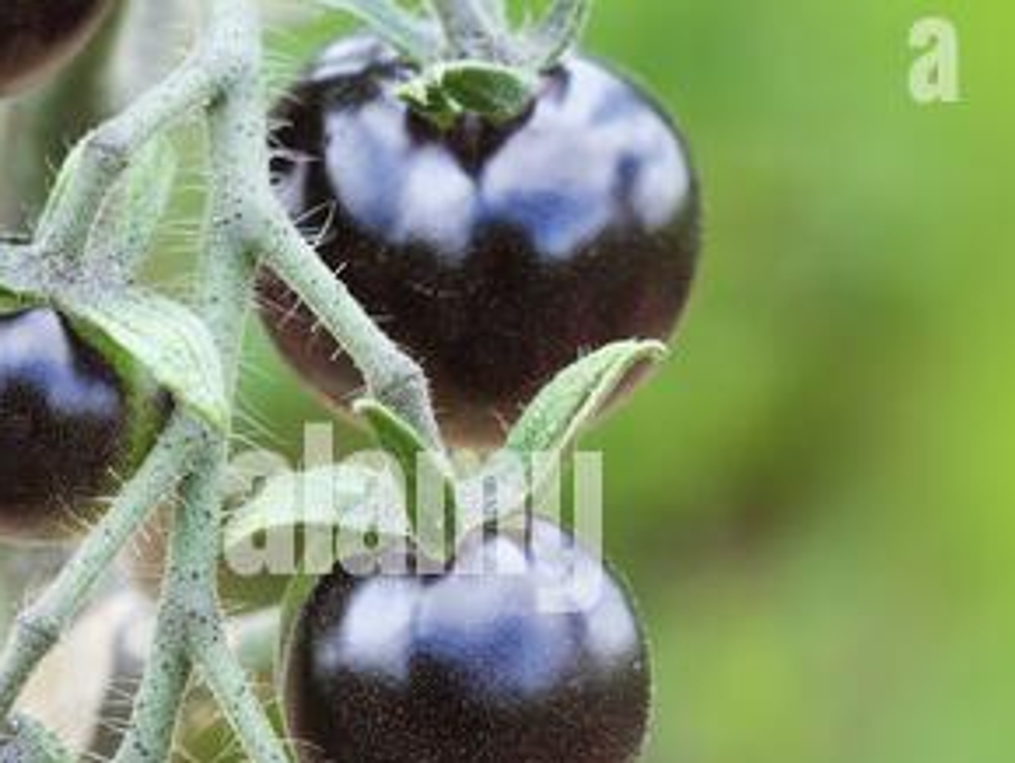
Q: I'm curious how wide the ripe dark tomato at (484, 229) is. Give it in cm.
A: About 4.2 cm.
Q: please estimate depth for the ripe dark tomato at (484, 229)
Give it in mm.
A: The depth is 425 mm.
